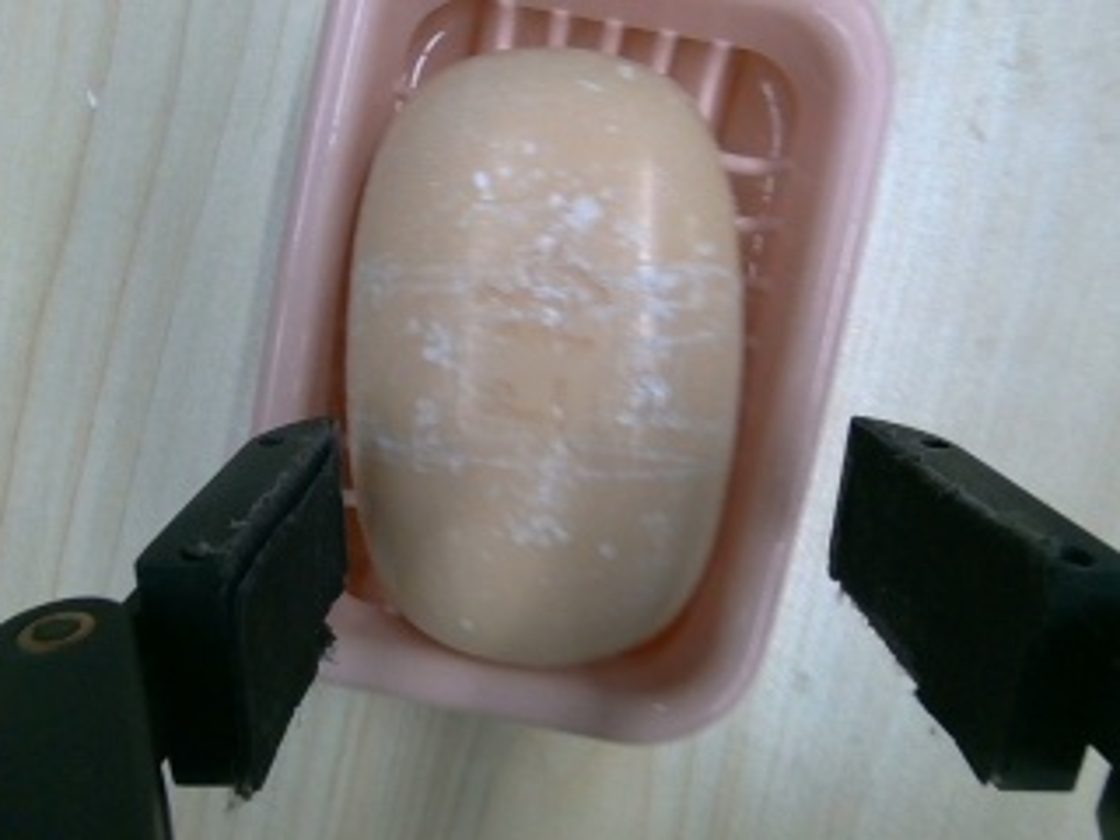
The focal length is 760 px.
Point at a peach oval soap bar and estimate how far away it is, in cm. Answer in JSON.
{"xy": [544, 344], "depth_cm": 10.2}
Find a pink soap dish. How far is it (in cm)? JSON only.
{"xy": [778, 68], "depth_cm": 12.5}
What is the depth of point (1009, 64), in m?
0.14
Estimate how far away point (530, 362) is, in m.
0.10
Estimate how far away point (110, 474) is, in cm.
15.1
